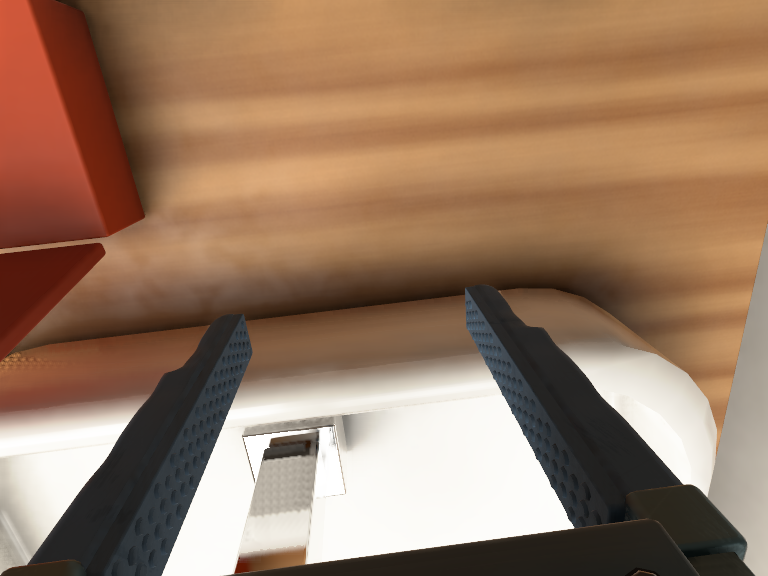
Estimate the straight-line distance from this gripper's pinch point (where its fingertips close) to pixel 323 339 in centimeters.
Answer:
12.2

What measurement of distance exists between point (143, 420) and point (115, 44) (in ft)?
0.83

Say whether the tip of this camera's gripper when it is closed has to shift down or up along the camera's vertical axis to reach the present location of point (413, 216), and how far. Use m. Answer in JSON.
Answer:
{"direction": "up", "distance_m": 0.061}

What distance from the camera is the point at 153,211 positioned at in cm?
29.7

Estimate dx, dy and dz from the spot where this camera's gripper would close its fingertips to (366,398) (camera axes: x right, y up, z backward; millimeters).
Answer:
(0, -48, -76)

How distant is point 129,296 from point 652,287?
38.7 cm

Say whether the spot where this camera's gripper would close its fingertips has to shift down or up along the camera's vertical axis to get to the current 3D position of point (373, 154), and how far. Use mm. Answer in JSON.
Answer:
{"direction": "up", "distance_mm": 99}

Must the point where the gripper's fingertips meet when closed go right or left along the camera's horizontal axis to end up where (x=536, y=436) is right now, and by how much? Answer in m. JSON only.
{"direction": "right", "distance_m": 0.045}

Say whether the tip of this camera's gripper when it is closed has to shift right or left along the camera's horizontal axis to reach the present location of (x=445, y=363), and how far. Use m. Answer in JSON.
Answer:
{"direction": "right", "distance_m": 0.044}

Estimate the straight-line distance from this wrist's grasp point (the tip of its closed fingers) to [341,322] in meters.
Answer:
0.14

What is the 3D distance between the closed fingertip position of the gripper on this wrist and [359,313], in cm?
14.9

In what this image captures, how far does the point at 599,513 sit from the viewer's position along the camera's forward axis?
76 mm

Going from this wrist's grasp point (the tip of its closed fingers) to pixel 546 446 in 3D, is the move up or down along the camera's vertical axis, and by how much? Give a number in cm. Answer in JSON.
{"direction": "down", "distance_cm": 2.2}

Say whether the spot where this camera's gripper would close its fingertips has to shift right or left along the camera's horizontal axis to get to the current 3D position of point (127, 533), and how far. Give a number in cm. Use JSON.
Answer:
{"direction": "left", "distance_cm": 3.5}

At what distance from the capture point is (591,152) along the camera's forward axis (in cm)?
30.3

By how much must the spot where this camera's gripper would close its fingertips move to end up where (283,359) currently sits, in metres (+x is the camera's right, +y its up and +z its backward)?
(-0.050, -0.030, -0.098)

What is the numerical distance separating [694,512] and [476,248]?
26.2 centimetres

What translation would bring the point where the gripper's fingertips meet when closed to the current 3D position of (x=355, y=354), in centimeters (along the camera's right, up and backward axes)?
(-0.7, -2.7, -9.5)

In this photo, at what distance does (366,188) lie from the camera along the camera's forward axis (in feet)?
0.99

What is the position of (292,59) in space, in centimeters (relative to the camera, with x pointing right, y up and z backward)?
(-5.5, 13.8, -27.0)
